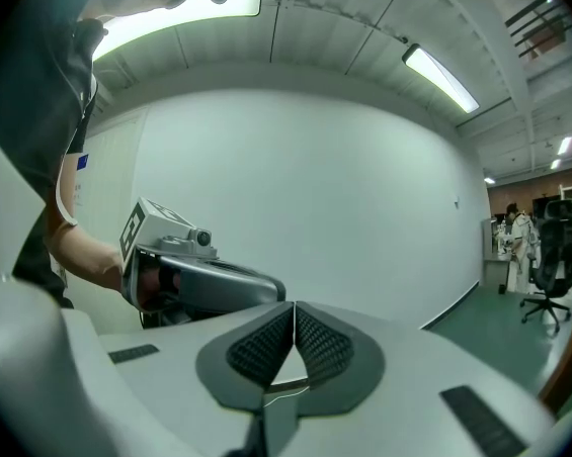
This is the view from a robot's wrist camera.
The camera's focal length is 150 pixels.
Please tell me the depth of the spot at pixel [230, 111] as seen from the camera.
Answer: 86.1 cm
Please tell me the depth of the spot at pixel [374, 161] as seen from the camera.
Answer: 100.3 cm
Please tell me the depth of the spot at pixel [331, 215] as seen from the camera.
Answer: 92.4 cm
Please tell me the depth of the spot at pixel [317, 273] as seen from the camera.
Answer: 88.9 cm
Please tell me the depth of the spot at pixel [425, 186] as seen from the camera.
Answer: 108.3 cm
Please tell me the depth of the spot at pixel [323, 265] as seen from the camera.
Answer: 89.8 cm
